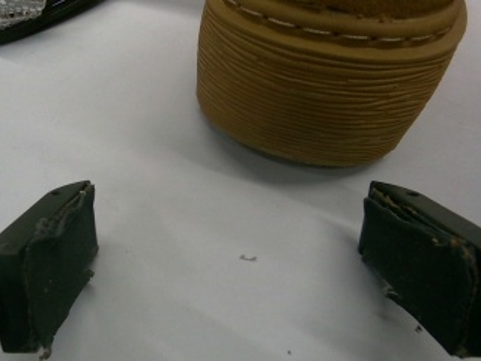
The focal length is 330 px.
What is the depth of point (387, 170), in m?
0.120
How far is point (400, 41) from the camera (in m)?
0.085
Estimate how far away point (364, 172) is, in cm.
11.9
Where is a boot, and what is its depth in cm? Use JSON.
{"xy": [323, 83], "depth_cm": 8.9}
